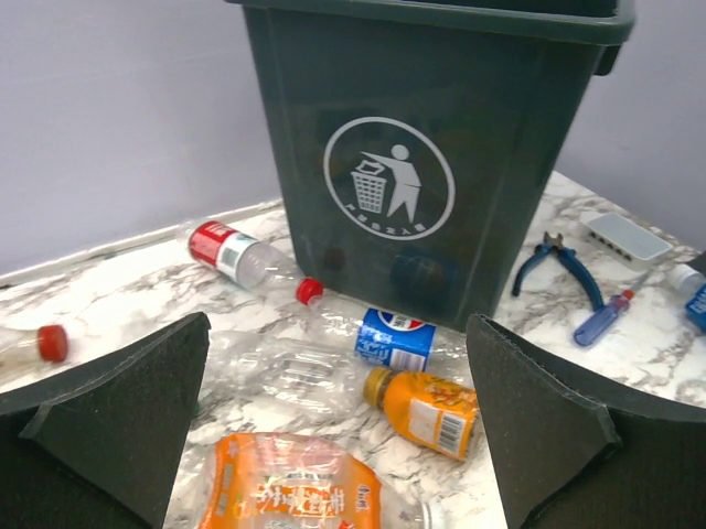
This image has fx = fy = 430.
Query: Quick check: if the gripper pushes 6.4 inches straight ahead, do the fingertips stop short of the crushed orange-labelled bottle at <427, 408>? (Y/N)
Result: N.
Query: Given the fingertips' 5 inches straight-line range, does the dark green bin at <420, 116> lie out of range? (Y/N)
Result: Y.
Query: Up or down: where is the crushed orange-labelled bottle in the image relative to the dark green bin at <420, 116>?
Result: Down.
Query: Does the crushed orange-labelled bottle sit right of your fingertips? (Y/N)
Result: Y.
